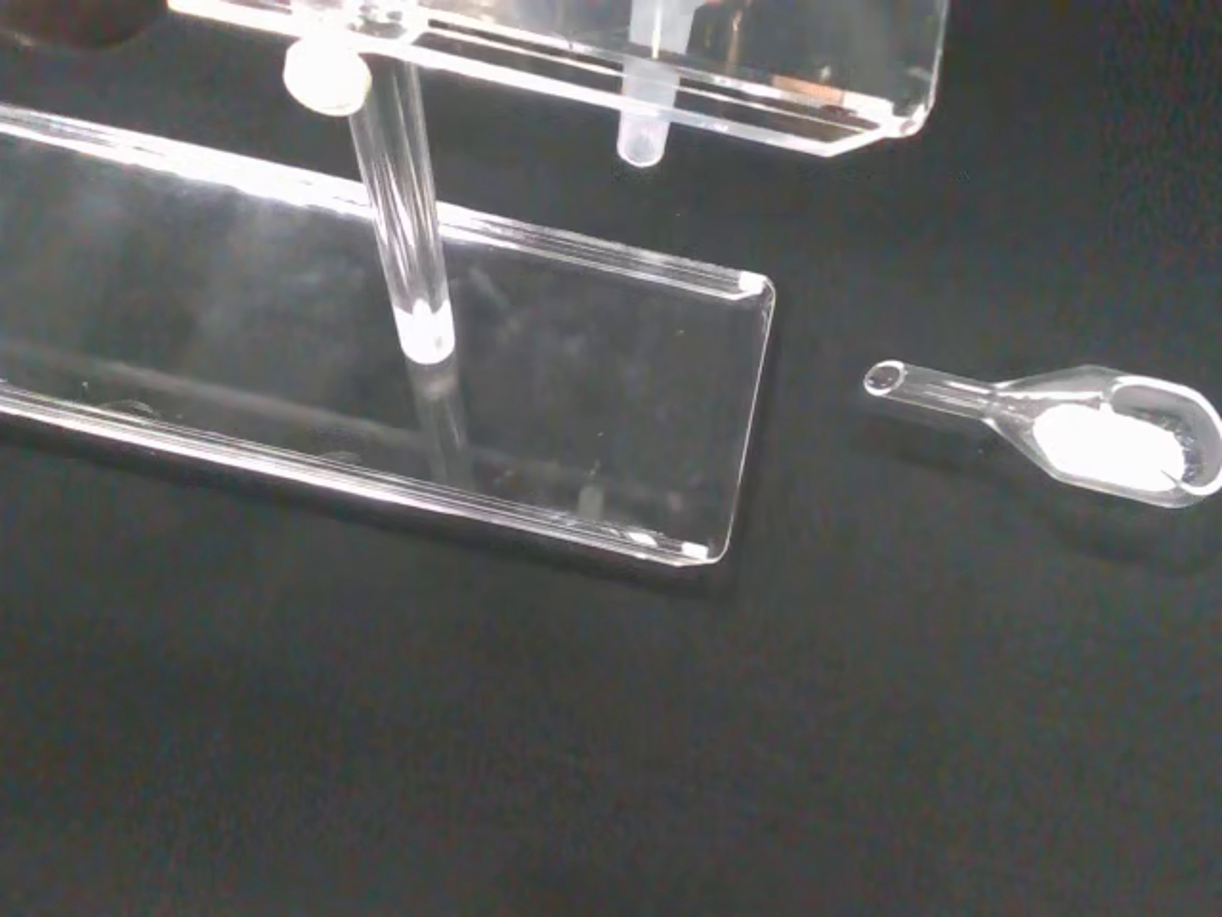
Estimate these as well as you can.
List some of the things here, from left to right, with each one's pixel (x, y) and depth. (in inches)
1. translucent plastic tube: [382, 104], 9.4 in
2. clear glass scoop: [1089, 426], 13.8 in

